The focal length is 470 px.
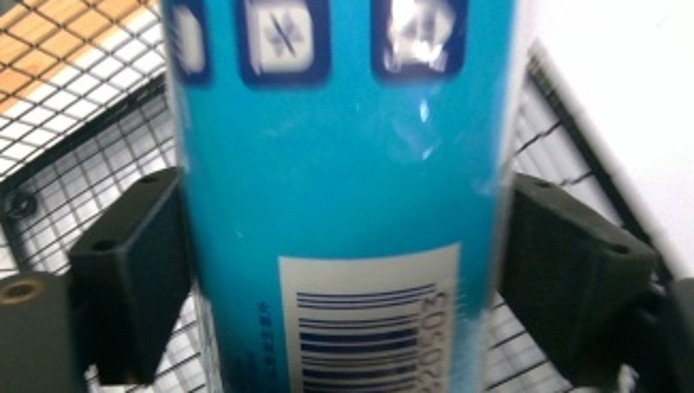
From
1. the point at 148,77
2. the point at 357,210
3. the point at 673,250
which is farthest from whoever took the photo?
the point at 148,77

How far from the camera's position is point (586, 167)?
7.28 inches

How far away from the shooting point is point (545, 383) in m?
0.18

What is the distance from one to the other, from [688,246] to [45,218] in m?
0.27

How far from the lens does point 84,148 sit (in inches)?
8.28

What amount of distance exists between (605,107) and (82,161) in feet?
0.74

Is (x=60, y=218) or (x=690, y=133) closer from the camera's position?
(x=690, y=133)

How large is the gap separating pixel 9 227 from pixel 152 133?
8.8 centimetres

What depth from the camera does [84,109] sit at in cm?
20.7

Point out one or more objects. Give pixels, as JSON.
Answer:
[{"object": "can", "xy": [349, 199]}]

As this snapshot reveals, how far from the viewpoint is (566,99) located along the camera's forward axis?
0.19 m

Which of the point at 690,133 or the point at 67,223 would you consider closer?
the point at 690,133

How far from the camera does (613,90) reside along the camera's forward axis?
18.7 cm

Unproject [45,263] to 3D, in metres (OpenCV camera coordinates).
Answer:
(-0.144, 0.032, 0.208)

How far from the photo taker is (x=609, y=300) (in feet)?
0.24

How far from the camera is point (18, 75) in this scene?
0.19 meters

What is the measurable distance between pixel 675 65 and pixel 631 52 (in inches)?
0.64

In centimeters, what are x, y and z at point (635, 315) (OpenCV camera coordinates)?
(4.5, 1.8, 7.5)
